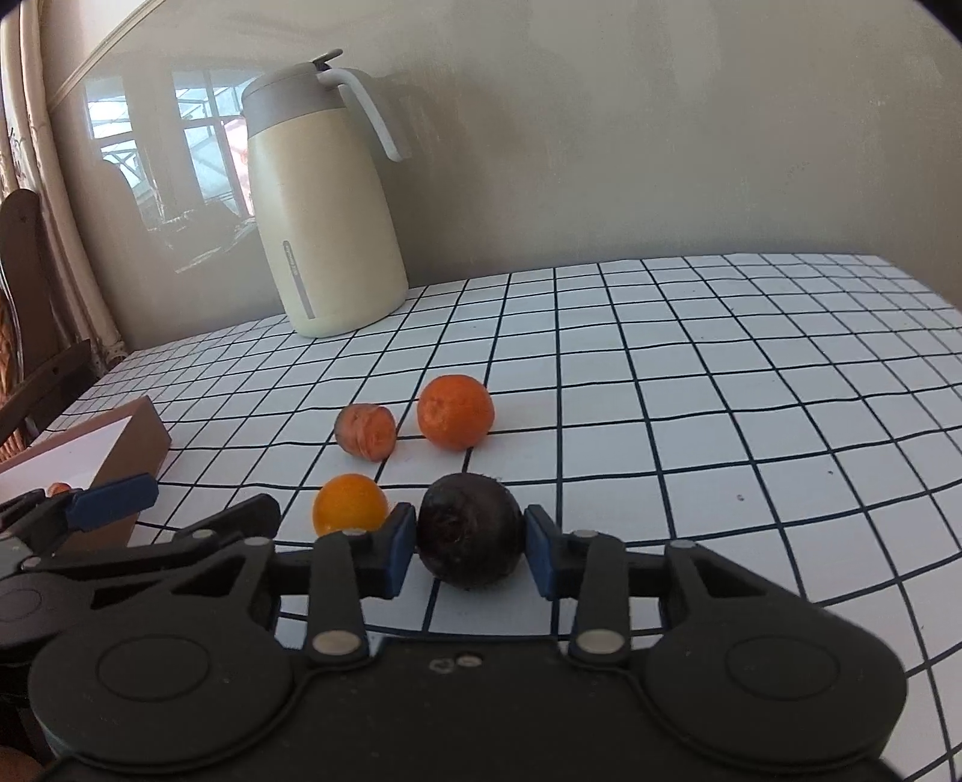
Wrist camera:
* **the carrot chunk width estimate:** 3 centimeters
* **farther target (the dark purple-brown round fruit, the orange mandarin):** the orange mandarin
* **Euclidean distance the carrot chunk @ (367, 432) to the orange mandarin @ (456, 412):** 5 centimeters
